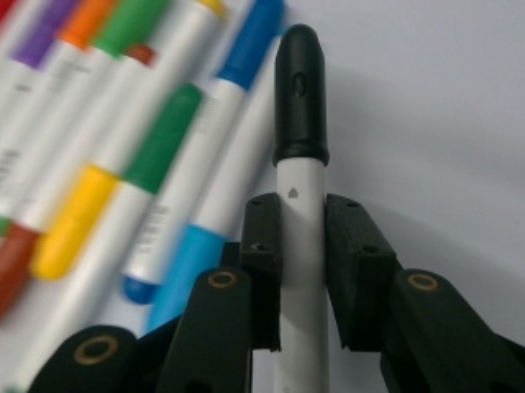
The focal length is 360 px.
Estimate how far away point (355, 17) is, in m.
0.155
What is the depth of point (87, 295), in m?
0.133
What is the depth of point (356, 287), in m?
0.071
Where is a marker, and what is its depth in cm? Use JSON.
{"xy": [169, 210], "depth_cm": 13.2}
